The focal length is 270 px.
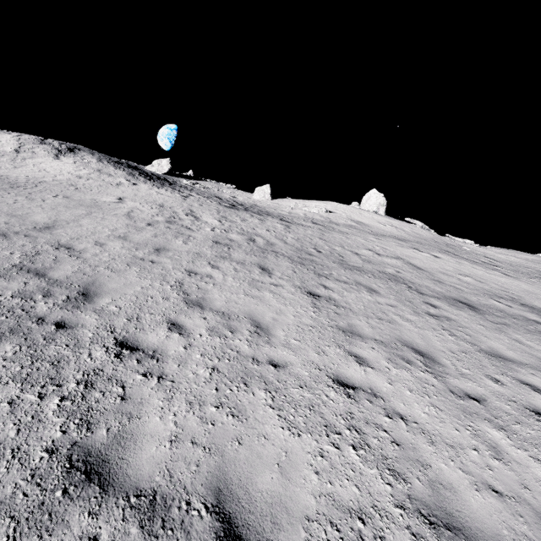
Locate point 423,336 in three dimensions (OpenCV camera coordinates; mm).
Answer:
(4316, 1877, 7652)

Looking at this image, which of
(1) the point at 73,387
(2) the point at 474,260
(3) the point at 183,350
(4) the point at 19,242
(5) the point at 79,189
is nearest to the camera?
(1) the point at 73,387

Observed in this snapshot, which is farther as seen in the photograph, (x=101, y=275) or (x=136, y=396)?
(x=101, y=275)

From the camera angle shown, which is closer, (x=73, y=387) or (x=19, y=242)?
(x=73, y=387)

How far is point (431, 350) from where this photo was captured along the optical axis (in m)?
7.02

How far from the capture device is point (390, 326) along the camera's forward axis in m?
7.89

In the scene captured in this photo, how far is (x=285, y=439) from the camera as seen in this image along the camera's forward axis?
379 cm

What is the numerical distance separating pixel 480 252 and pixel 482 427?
112 feet

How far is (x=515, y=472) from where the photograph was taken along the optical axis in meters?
4.02

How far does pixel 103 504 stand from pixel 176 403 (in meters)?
1.37

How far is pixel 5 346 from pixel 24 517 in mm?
2905

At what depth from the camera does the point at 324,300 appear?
880cm

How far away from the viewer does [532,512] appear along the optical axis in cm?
350

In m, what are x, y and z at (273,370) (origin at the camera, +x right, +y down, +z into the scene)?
(0.06, 1.89, 5.12)

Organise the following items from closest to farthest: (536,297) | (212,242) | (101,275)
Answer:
(101,275)
(212,242)
(536,297)

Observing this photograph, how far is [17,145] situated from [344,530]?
35.3 m

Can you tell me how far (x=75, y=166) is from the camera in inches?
984

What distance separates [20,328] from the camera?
188 inches

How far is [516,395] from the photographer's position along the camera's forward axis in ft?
19.1

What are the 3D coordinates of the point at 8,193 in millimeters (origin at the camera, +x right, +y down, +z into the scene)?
(-12872, -3752, 13266)

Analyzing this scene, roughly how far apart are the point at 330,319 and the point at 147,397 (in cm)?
506

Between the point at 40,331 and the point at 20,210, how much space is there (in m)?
9.66

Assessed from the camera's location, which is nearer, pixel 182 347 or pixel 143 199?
pixel 182 347
